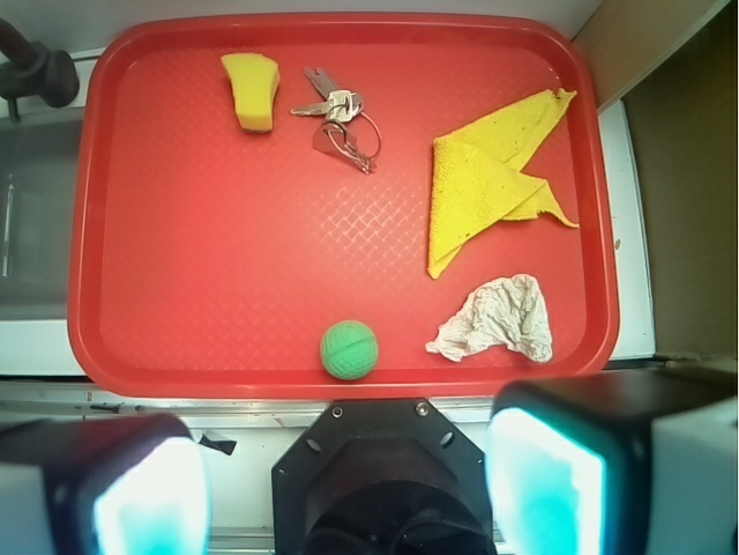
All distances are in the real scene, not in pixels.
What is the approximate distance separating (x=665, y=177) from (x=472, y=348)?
210 mm

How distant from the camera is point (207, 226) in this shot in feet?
0.953

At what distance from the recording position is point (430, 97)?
0.995 feet

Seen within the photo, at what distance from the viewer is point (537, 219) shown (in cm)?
29.6

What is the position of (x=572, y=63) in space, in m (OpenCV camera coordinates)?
(0.184, -0.183, 0.298)

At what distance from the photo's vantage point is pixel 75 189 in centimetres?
28.3

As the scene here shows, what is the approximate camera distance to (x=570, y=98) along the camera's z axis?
11.74 inches

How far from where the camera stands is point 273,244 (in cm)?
29.0

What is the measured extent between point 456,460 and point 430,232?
16.2 cm

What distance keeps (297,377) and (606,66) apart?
0.339 metres

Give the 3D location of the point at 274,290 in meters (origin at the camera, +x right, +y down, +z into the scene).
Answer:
(-0.058, 0.006, 0.287)

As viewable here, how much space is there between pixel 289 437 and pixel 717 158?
0.363 m

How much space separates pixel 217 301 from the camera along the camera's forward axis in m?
0.286

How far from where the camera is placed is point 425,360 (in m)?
0.283

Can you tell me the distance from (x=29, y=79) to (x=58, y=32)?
0.194ft

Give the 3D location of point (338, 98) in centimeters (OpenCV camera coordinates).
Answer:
(-0.9, -14.5, 29.6)

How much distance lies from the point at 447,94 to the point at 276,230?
177 millimetres

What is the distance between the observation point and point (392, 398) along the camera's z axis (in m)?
0.267
